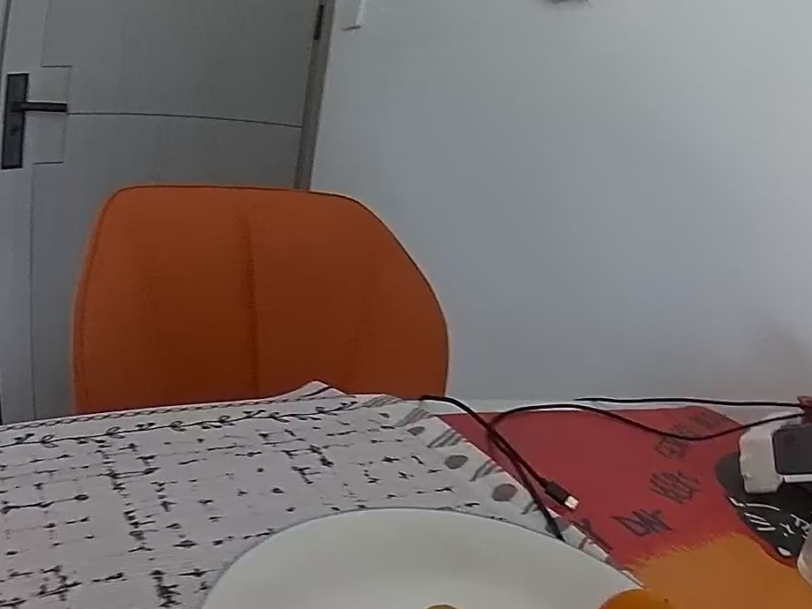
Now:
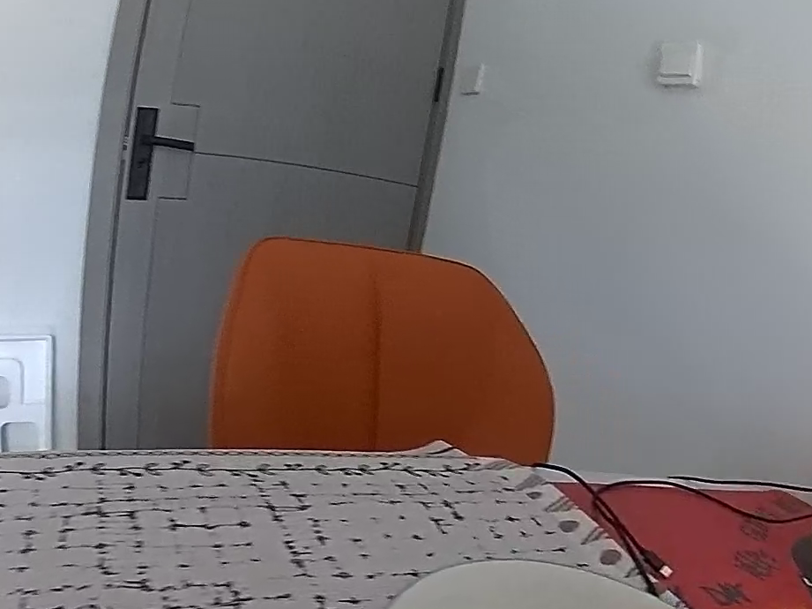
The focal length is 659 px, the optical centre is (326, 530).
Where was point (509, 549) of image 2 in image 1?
[384, 494]
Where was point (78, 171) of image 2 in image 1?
out of view
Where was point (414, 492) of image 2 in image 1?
[278, 440]
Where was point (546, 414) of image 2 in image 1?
[438, 342]
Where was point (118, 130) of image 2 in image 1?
out of view
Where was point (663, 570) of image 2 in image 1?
[568, 501]
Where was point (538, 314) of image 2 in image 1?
[431, 244]
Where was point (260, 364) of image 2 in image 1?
[121, 320]
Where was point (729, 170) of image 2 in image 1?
[624, 81]
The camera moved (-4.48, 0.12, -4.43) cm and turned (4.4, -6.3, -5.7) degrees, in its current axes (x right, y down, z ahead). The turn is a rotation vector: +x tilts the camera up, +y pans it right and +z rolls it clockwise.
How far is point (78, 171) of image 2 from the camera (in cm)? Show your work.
Match in image 1: out of view, so can't triangulate
Estimated depth ≈ 132.0 cm
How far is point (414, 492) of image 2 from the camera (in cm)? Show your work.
Match in image 1: (278, 440)
Lens distortion: small
With the camera's turn undone = (278, 440) rotated by (-4.4, 6.3, 5.7) degrees = (357, 490)
Disparity in x = 357 - 414 = -57 px
Pixels from centre = 357 - 326 = 31 px
Depth = (focal length * move right - pixels from centre * move ahead) / disparity = (659 * (-4.48) - 31 * (-4.43)) / (-57) = (-2952.32 - (-137.33)) / (-57) = -2814.99 / (-57) = 49.4 cm
